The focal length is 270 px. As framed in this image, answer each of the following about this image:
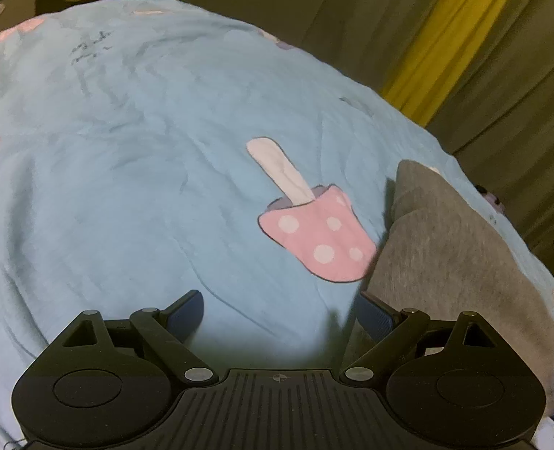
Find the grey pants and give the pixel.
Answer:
(456, 251)

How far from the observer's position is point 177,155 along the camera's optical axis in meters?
0.208

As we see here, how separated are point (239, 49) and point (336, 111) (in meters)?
0.185

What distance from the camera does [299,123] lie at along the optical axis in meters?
0.300

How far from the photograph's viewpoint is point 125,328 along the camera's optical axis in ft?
0.269

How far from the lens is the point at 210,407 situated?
0.160ft

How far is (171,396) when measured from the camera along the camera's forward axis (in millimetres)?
51

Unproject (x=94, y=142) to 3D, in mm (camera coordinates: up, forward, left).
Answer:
(67, 178, 146)

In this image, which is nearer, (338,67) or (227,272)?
(227,272)

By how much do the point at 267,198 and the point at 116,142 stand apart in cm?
13.5

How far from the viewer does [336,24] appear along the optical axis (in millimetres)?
910

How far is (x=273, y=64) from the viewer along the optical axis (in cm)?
37.2

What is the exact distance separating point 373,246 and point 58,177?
0.883 ft

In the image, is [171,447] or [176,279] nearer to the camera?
[171,447]

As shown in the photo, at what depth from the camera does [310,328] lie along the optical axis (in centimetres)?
17.6

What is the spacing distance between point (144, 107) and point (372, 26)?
1.071 meters

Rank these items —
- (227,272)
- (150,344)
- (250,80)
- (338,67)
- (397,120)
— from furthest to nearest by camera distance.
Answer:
(338,67), (397,120), (250,80), (227,272), (150,344)

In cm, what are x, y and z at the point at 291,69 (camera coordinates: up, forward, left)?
(24.8, 38.6, -2.2)

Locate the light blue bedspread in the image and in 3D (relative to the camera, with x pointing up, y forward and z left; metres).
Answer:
(132, 171), at (0.040, 0.181, 0.107)
